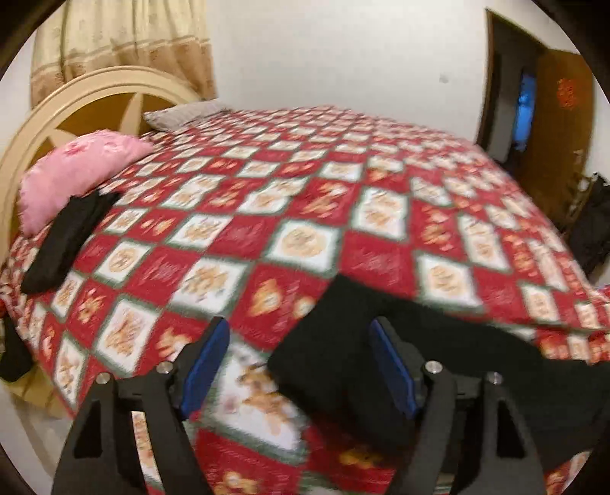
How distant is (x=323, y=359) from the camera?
0.173 meters

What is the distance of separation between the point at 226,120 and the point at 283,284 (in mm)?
1205

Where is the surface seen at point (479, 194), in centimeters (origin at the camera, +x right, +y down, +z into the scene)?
(44.5, -16.1, 43.0)

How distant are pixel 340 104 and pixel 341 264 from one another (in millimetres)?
2008

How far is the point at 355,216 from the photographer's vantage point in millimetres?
342

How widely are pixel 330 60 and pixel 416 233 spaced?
79.13 inches

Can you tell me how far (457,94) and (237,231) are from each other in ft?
7.814

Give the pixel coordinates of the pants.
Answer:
[490,348]

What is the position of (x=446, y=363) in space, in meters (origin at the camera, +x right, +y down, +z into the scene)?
(0.132, 0.092, 0.163)

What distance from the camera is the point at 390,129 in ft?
2.881

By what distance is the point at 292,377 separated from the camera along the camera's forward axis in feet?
0.531

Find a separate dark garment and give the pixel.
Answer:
[65,244]

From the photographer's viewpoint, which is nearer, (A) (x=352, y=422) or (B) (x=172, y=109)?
(A) (x=352, y=422)

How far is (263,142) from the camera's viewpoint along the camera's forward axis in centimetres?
65.9

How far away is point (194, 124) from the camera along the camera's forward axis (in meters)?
1.052

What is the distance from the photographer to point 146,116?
103.6cm

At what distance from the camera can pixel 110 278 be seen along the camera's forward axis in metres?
0.257

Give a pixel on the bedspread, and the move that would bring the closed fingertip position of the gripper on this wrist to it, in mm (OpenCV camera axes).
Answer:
(313, 213), offset (23, -104, 217)

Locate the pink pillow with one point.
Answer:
[76, 171]

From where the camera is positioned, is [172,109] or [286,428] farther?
[172,109]

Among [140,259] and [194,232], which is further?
[194,232]
